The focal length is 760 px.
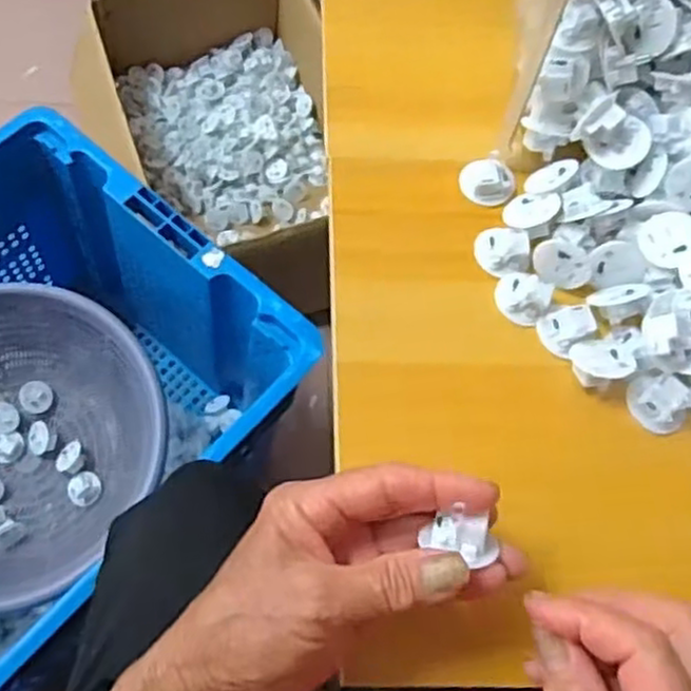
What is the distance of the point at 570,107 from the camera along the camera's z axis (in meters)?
0.456

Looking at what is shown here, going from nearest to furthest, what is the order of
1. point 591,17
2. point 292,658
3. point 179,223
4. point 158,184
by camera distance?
1. point 292,658
2. point 591,17
3. point 179,223
4. point 158,184

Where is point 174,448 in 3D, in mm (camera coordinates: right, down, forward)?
(-193, 116, 846)

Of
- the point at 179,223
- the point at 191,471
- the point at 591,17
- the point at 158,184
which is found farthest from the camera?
the point at 158,184

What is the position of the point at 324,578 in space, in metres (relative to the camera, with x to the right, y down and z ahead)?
(-0.009, 0.090, 0.299)

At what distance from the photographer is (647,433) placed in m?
0.424

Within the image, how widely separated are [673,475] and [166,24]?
966 millimetres

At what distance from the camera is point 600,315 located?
0.444m

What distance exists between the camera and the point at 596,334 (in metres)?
0.442

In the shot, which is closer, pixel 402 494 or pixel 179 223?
pixel 402 494

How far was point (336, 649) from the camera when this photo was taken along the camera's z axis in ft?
1.100

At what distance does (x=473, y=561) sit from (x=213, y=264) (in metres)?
0.445

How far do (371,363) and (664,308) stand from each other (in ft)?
0.538

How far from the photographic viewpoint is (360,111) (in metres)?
0.496

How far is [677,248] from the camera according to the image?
0.443m

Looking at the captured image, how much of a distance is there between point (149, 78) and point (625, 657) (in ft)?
3.460

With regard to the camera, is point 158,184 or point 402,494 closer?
point 402,494

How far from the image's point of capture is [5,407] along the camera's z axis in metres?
0.761

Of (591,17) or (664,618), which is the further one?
(591,17)

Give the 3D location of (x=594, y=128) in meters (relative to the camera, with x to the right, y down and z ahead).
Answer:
(0.140, -0.124, 0.437)

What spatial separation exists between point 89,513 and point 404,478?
529mm

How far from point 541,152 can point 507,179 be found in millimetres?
28

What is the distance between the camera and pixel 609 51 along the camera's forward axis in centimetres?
43.7
